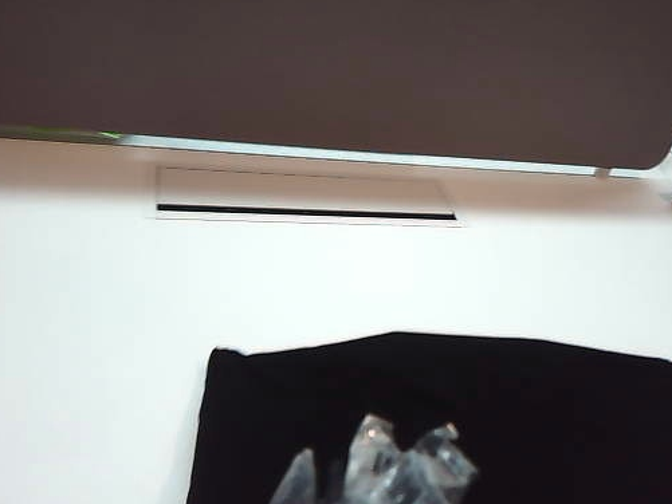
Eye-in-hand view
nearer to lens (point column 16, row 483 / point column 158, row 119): point column 16, row 483
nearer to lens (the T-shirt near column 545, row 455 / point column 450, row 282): the T-shirt near column 545, row 455
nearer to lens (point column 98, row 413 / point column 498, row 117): point column 98, row 413
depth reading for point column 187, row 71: 72 centimeters
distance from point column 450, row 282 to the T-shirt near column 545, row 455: 23 centimeters
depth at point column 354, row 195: 79 centimeters
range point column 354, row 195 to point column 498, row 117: 25 centimeters
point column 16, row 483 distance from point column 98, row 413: 7 centimeters
